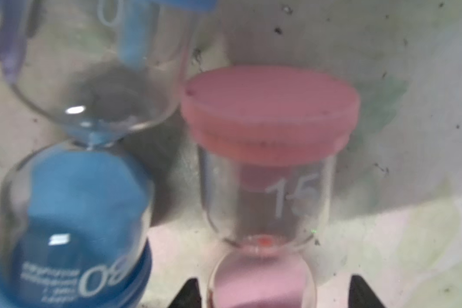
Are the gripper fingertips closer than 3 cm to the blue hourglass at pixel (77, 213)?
No
